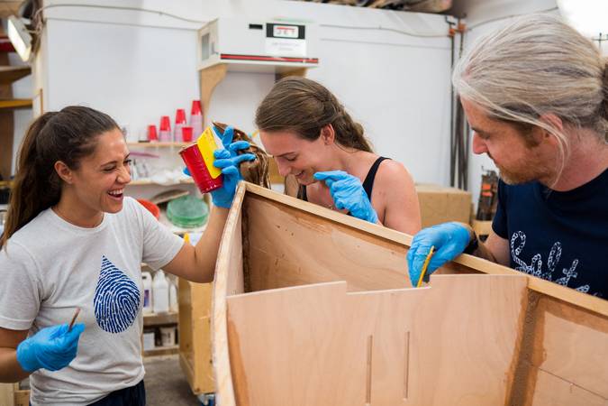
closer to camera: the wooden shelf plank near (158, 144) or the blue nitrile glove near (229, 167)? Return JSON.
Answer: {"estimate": "blue nitrile glove"}
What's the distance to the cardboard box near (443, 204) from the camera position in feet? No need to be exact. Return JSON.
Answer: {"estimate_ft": 11}
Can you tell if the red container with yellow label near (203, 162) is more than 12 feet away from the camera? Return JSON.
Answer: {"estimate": false}
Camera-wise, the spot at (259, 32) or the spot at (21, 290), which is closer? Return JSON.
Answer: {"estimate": "spot at (21, 290)"}
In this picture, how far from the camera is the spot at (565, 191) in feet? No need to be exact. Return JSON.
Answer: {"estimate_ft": 6}
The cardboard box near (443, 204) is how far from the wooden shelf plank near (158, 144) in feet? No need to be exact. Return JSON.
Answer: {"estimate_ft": 4}
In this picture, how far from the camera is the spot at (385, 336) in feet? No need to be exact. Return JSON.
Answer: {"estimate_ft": 5}
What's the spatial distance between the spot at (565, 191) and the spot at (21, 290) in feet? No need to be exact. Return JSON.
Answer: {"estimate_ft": 4}
